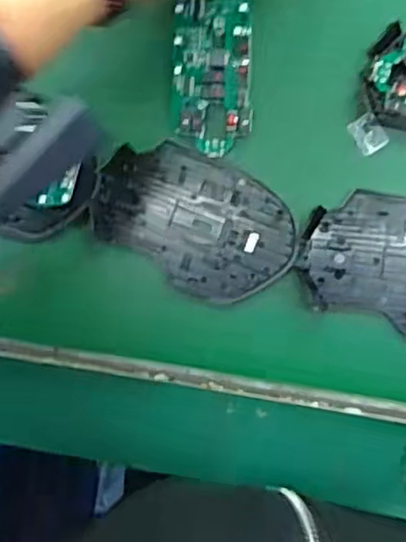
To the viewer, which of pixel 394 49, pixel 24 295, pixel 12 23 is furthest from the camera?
pixel 24 295

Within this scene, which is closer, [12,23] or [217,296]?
[12,23]

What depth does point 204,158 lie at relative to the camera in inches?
14.41

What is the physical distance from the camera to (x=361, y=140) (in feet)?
1.172

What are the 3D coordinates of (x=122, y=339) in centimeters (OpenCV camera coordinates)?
(-5.6, 4.6, 45.8)

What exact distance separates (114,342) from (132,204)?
4.88 inches

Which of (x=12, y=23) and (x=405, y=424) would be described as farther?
(x=405, y=424)

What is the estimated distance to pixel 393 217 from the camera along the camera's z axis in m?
0.356

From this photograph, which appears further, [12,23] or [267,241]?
[267,241]

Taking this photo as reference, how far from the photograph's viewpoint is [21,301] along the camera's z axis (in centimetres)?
42.5

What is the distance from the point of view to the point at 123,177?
370 mm

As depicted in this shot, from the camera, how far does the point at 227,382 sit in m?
0.372

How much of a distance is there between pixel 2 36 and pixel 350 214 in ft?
0.667

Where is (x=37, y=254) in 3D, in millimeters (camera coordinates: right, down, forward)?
(-108, -11, 426)

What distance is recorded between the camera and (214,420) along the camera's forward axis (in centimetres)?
36.2

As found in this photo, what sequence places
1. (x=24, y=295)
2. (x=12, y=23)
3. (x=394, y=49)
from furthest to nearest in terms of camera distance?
(x=24, y=295)
(x=394, y=49)
(x=12, y=23)

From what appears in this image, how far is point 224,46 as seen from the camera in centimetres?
36.2

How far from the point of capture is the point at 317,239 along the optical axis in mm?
359

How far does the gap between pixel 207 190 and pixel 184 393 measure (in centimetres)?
11.4

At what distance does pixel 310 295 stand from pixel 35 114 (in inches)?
6.86

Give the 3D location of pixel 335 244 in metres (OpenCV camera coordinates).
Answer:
(0.074, -0.015, 0.359)

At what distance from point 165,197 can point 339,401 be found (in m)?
0.150

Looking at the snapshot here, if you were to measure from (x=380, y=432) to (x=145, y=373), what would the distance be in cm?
13.3
